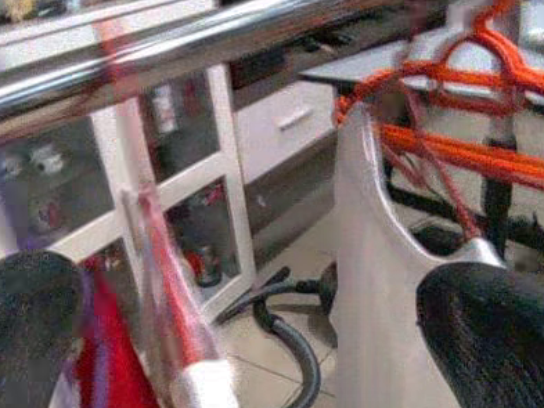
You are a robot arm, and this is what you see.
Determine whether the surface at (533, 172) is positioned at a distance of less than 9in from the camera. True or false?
false
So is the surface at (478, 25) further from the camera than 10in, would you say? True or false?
true
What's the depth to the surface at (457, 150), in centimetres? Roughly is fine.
Depth: 48cm.
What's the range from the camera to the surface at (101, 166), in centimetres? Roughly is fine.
The surface at (101, 166) sits about 104cm away.
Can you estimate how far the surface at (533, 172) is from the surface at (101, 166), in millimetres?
I get 795mm.
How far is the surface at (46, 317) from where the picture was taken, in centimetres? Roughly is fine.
8cm from the camera.
